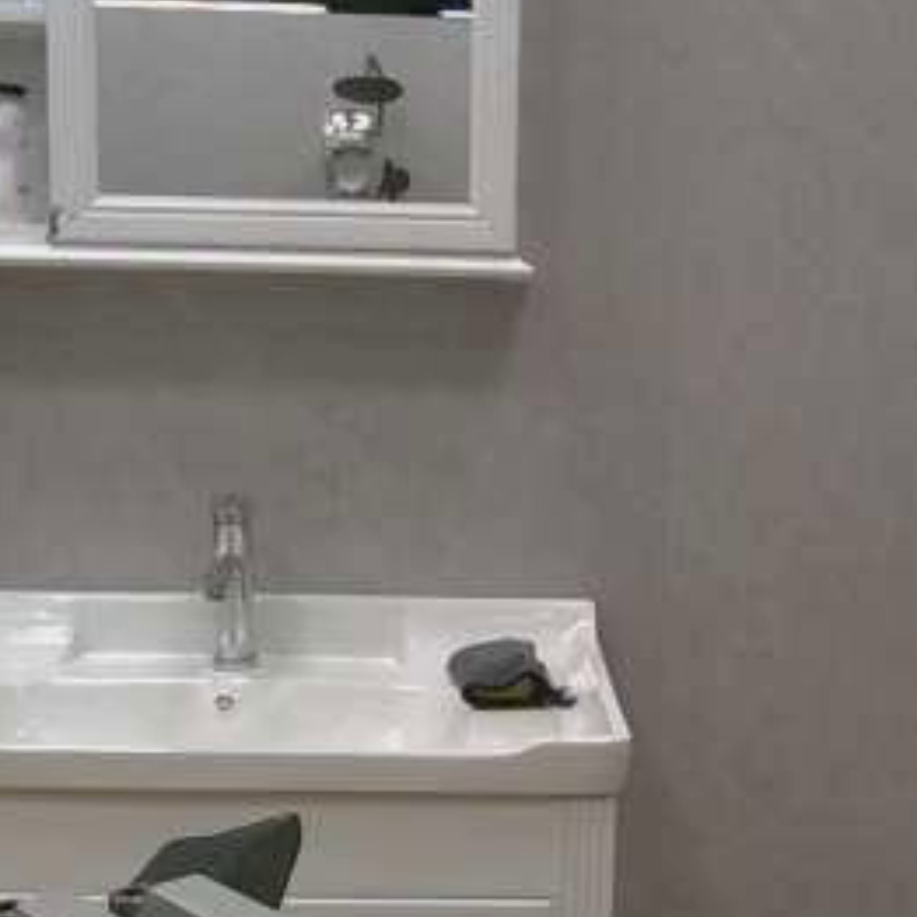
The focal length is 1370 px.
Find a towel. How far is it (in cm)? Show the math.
Location: (498, 677)
Endpoints: (449, 673), (547, 673)
Apparent size = 547 - 449 = 98 px
True size ~ 10.3 cm
Depth = focal length * true size / apparent size = 1370 * 10.3 / 98 = 144.0 cm
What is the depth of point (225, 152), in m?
1.411
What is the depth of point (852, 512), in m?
1.587
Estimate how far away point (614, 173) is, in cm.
152.0
